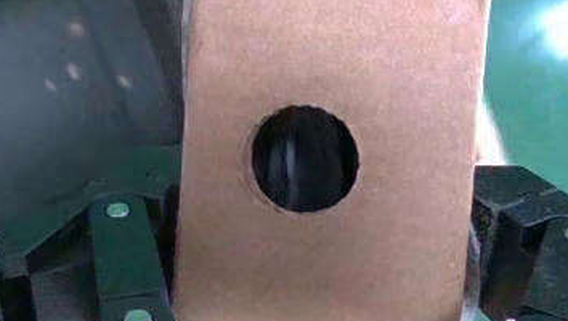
Question: What's the depth of the point at [562, 116] in this frame?
[1] 605 mm [2] 266 mm [3] 176 mm [4] 401 mm
Answer: [1] 605 mm

Question: How much depth separates the point at [69, 34] from the point at [509, 16]?
[1] 85 mm [2] 161 mm
Answer: [1] 85 mm

Question: Need depth of the point at [562, 73] from the camera.
[1] 904 mm [2] 599 mm [3] 397 mm
Answer: [2] 599 mm

Question: Depth of the point at [97, 73] from the viewer?
[1] 251 mm [2] 176 mm [3] 359 mm [4] 512 mm
Answer: [4] 512 mm

Question: So how far is the point at [97, 73] from the point at [562, 116]?
[1] 1513 mm [2] 766 mm [3] 388 mm
Answer: [3] 388 mm

